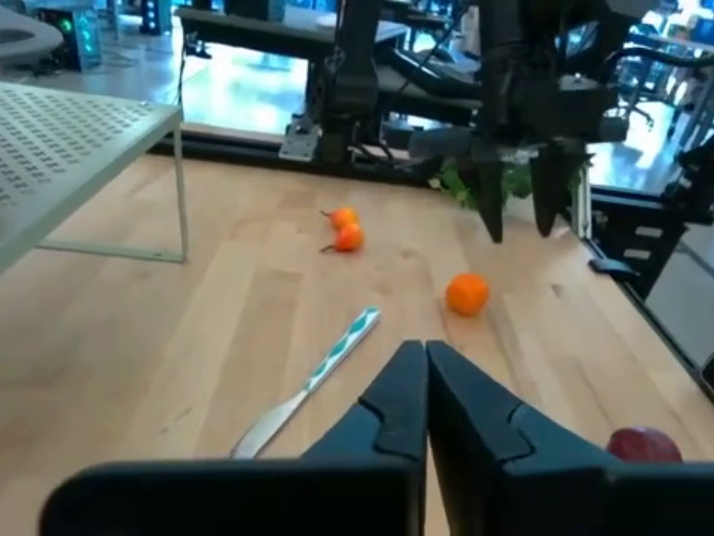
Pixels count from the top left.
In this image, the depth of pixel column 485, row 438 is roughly 63 millimeters.
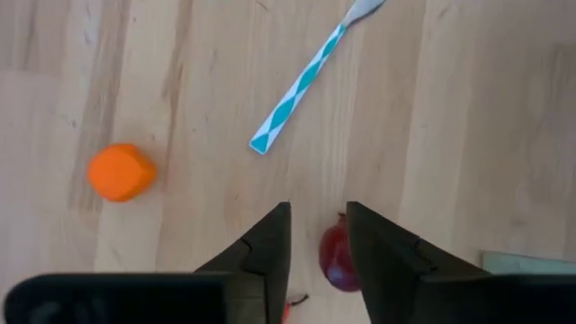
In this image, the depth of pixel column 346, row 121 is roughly 234 millimeters.
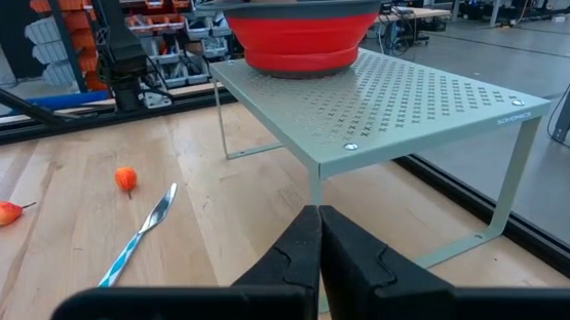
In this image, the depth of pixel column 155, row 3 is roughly 2122 millimeters.
